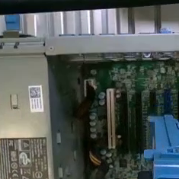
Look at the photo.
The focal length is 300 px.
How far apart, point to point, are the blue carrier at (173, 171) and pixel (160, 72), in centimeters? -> 32.8 centimeters.
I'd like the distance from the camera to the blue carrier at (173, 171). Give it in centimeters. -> 11.4 centimeters.
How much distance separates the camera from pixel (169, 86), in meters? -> 0.428 meters.
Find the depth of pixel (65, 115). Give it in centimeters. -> 35.5 centimeters.
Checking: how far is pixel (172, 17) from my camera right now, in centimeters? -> 43.6 centimeters.
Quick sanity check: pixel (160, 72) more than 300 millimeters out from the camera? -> Yes.
